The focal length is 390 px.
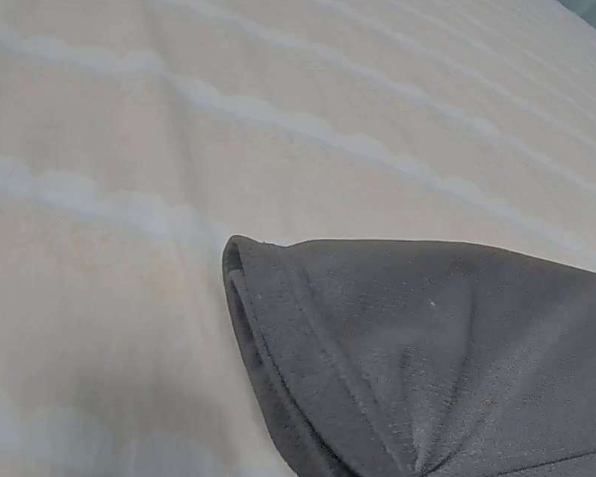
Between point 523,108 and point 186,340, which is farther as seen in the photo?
point 523,108

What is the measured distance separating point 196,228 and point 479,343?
110 mm

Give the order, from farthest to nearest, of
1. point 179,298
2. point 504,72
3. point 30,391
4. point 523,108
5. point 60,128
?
point 504,72 > point 523,108 > point 60,128 > point 179,298 > point 30,391

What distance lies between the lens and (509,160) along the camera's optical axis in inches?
8.88

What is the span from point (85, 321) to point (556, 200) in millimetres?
260

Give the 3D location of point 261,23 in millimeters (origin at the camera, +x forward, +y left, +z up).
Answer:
(230, 26, 132)

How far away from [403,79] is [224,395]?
0.720 ft

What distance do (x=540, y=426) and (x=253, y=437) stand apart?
109 millimetres

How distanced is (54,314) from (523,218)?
0.22 m

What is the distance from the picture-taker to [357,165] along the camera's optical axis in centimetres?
17.7

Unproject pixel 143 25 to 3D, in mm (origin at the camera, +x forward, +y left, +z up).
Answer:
(199, 86, 116)

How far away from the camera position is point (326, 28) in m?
0.25

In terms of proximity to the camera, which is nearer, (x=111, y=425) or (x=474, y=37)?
(x=111, y=425)

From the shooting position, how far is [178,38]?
0.652 feet

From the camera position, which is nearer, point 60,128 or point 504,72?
point 60,128

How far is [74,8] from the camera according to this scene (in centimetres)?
19.7

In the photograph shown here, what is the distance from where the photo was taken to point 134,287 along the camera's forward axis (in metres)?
0.12

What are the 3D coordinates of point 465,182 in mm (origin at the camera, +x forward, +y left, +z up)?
(196, -88, 32)

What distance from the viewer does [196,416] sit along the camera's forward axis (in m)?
0.10

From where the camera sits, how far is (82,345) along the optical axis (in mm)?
102

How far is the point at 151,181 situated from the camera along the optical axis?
5.54 inches

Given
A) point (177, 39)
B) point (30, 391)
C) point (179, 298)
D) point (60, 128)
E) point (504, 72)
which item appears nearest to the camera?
point (30, 391)
